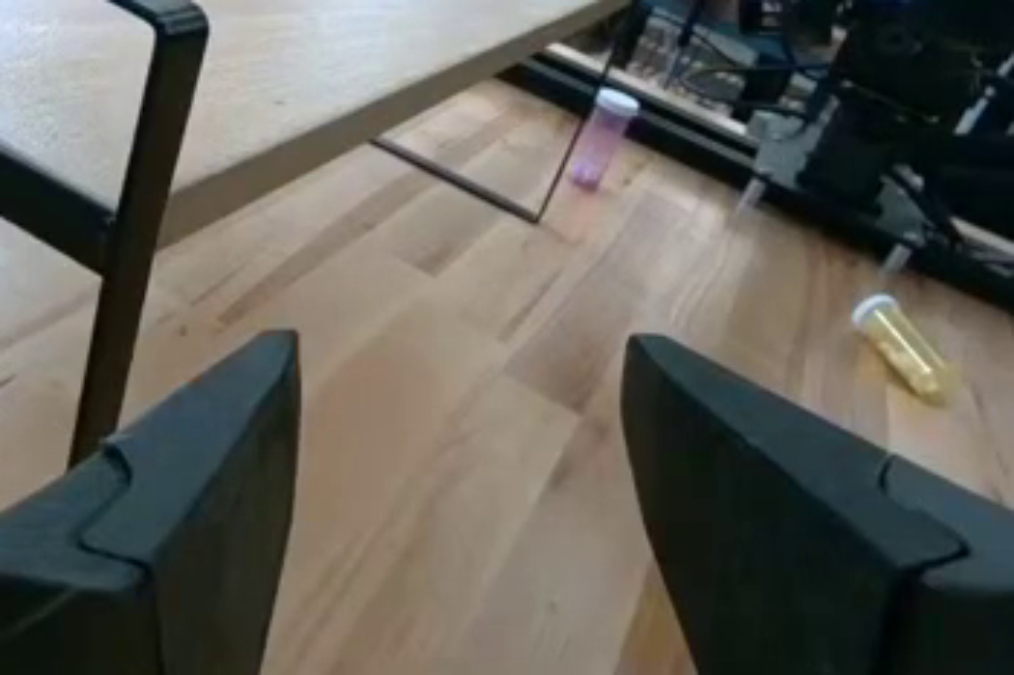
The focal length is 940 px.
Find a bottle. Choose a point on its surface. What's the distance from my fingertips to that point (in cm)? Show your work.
Where the fingertips would meet: pixel (481, 381), depth ≈ 11.0 cm
Bottle: pixel (882, 323), depth ≈ 53.1 cm
Forward = object depth − fingertip depth = 53.1 − 11.0 = 42.1 cm
Right of the fingertips ≈ 26.8 cm
Down from the fingertips ≈ 4.1 cm
Distance = √(forward² + right² + down²) = √(42.1² + 26.8² + 4.1²) = 50.1 cm
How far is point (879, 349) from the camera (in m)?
0.533
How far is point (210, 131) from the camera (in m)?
0.175
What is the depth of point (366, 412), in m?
0.352
